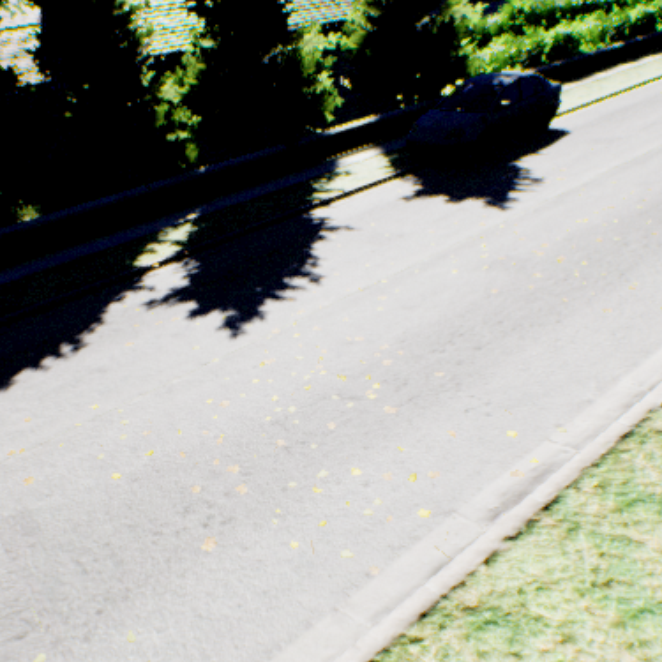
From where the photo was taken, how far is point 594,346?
6953mm

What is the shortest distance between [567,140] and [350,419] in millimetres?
13463

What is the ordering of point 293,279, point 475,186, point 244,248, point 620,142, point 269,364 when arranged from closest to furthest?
point 269,364, point 293,279, point 244,248, point 475,186, point 620,142

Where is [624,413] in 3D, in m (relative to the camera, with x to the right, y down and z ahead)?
(2.71, 0.83, 5.58)

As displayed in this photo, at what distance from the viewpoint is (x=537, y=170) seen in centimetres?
1429

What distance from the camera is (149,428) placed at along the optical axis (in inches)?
246

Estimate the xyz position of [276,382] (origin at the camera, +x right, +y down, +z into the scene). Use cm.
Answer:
(-69, 66, 689)

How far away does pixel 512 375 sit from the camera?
21.5 feet

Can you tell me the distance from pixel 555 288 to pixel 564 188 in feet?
16.8

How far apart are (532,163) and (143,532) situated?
13305mm

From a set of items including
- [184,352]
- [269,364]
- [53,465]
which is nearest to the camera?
[53,465]

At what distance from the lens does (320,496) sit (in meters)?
5.00

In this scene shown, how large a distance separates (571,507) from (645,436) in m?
1.21

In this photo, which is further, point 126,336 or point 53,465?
point 126,336

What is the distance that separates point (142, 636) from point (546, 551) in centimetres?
306

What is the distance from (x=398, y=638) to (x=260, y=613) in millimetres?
1034

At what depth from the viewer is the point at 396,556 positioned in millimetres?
4328

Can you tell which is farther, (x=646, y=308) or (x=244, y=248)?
(x=244, y=248)

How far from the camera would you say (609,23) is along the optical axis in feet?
93.0

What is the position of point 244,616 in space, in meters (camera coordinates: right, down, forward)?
(-0.64, 2.13, 3.89)

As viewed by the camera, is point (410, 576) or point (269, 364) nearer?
point (410, 576)

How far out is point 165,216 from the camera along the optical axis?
1467 cm

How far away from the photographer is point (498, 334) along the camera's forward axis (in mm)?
7433
